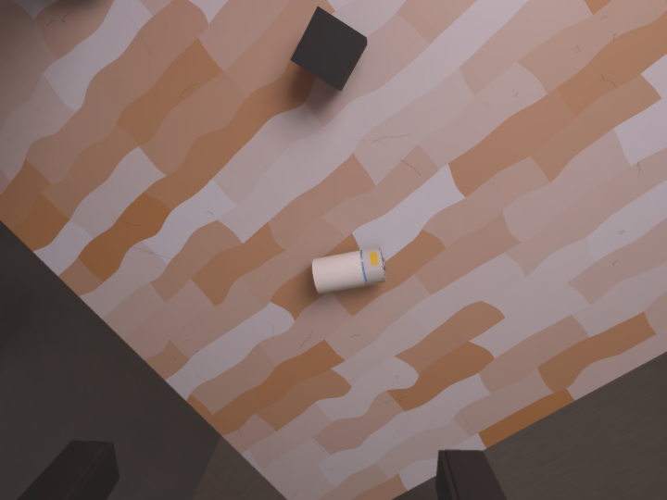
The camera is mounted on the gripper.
(1) Depth check: which is nearer the camera, the cube near (329, 49) or pixel (628, 340)?
Solution: The cube near (329, 49), it seems.
(2) Depth check: which is nearer the camera, pixel (605, 471) or pixel (585, 323)?
Solution: Pixel (585, 323), it seems.
(3) Depth check: which is nearer the camera, the battery near (349, 270) or pixel (387, 365)?
Solution: The battery near (349, 270), it seems.
(4) Could you tell me how far apart the battery near (349, 270) and the cube near (329, 49) really are?
Solution: Roughly 14.2 cm in a straight line.
